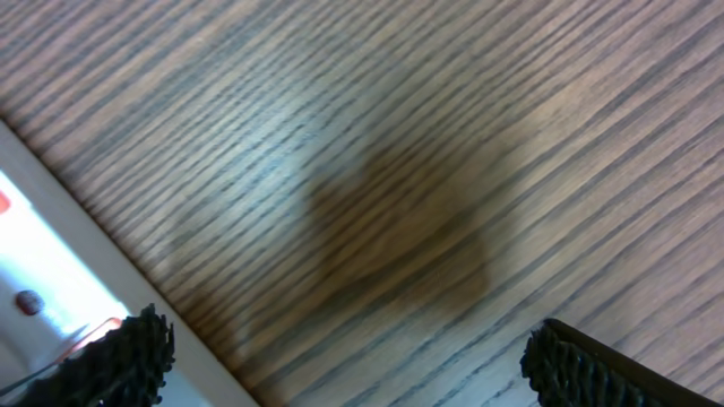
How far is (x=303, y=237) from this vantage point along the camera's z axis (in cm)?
11.7

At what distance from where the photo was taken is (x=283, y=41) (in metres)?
0.11

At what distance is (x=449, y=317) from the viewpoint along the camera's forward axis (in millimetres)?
119

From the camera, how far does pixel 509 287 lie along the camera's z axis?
119 millimetres

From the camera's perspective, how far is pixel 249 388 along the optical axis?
0.12m

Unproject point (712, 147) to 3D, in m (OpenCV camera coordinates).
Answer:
(0.114, -0.017, 0.117)

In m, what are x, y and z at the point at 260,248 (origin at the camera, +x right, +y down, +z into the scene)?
(-0.031, 0.015, 0.117)

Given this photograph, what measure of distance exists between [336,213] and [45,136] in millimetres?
95

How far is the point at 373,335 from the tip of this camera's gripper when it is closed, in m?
0.03

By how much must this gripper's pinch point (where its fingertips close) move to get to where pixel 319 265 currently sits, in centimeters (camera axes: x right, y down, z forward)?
(-1.2, -1.5, 2.3)

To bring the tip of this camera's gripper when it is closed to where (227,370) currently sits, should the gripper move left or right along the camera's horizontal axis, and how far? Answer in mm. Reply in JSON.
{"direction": "left", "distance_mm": 42}

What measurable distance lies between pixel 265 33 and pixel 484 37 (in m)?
0.07

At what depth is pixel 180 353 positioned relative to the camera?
10.7 centimetres

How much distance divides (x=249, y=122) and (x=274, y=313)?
61 mm

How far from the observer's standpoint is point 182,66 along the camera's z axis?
0.376 ft

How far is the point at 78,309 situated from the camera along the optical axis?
0.320 feet

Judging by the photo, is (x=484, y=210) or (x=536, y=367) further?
(x=484, y=210)

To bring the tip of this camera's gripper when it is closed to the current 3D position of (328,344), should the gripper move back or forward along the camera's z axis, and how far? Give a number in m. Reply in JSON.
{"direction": "forward", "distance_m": 0.024}

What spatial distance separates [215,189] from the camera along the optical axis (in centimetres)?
11.6

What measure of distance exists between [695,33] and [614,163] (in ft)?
0.15

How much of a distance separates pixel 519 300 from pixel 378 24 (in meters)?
0.10

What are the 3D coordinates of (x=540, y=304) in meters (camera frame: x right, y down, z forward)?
(0.059, 0.034, 0.119)

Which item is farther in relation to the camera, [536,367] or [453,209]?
[453,209]

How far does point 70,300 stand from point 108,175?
3.9cm
